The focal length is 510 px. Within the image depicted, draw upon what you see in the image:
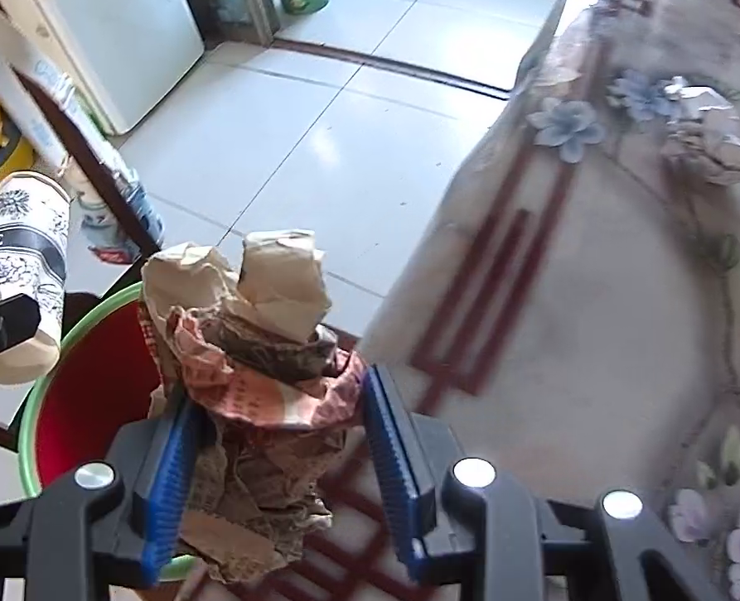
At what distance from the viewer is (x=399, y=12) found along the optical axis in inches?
65.46

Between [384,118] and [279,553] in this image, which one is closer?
[279,553]

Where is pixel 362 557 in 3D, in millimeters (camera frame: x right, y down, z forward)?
(1, 126, 227)

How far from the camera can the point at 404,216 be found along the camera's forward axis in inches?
48.32

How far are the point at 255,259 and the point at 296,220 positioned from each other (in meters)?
1.17

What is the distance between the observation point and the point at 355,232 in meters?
1.22

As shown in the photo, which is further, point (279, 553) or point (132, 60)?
point (132, 60)

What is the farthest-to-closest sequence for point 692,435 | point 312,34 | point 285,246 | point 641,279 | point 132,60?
point 312,34 → point 132,60 → point 641,279 → point 692,435 → point 285,246

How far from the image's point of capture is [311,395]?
0.355ft

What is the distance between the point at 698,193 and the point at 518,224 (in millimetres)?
148

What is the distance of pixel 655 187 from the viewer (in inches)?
12.23

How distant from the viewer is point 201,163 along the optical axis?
139.0 centimetres

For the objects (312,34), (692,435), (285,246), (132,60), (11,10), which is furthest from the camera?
(312,34)

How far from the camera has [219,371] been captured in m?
0.10

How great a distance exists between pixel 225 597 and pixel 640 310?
273 millimetres

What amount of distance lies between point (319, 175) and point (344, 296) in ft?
1.23

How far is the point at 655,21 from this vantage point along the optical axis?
40.1 centimetres

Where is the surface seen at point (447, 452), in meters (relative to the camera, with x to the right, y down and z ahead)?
(0.015, 0.029, 0.094)

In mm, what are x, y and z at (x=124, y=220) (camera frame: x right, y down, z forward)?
(-302, -96, 574)

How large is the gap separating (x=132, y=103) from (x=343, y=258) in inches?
36.52

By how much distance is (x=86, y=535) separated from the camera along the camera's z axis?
0.06 m

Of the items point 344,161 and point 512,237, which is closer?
point 512,237

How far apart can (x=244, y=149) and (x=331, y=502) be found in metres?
1.32
